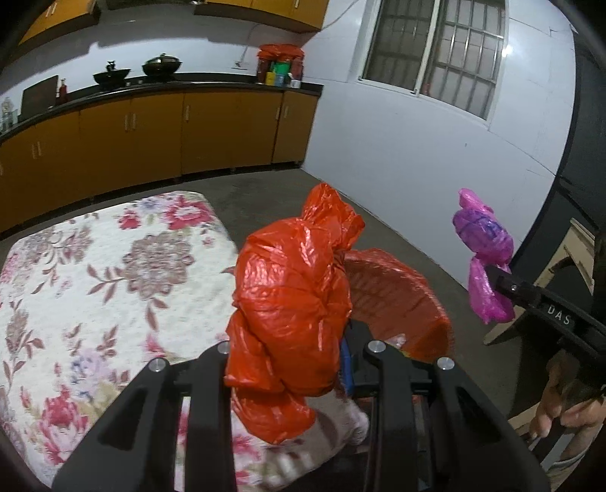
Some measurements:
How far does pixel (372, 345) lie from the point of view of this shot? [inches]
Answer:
Roughly 3.1 inches.
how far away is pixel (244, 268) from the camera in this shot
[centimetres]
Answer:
Around 8.4 centimetres.
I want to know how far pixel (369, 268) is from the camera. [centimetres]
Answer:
About 43.6 centimetres.
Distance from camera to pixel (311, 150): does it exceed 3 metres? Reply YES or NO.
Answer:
NO.
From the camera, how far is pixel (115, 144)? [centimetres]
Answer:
The camera is 104.8 centimetres from pixel (115, 144).
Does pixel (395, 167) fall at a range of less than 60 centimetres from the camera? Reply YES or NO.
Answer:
NO.
